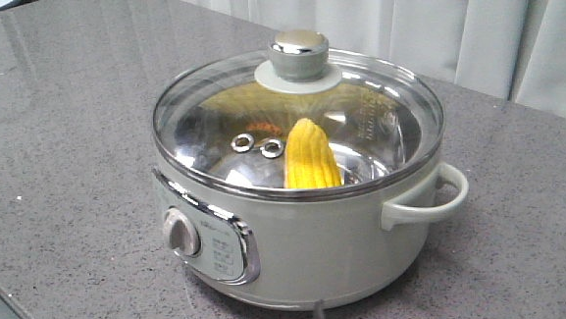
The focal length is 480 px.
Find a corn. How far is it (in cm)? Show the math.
Pixel: (310, 162)
Edge pixels: (285, 153), (333, 153)
Span in the image = 333 - 285 = 48 px
True span: about 3.9 cm
Distance = focal length * true span / span in the image = 480 * 3.9 / 48 = 39.0 cm
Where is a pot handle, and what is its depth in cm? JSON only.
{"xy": [395, 213], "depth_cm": 33.5}
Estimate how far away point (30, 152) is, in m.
0.610
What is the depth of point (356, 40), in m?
0.823
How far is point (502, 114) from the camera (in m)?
0.675
